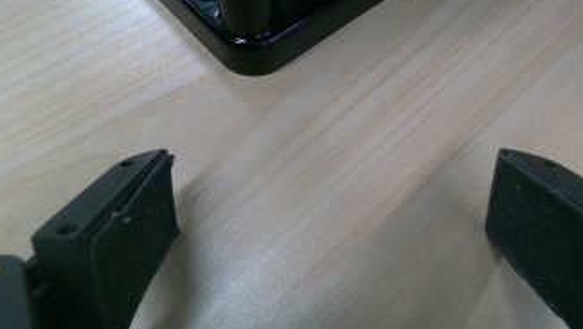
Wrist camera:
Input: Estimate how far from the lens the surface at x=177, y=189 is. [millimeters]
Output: The depth is 108 millimeters.
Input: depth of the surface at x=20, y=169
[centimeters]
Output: Close to 11.0 centimeters.
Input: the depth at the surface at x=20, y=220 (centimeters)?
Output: That's 10.4 centimeters.
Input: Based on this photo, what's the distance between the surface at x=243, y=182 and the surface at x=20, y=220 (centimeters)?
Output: Straight line: 6.0 centimeters.
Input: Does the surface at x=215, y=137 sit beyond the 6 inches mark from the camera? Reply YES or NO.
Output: NO.
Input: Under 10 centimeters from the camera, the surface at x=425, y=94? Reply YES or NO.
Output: NO.
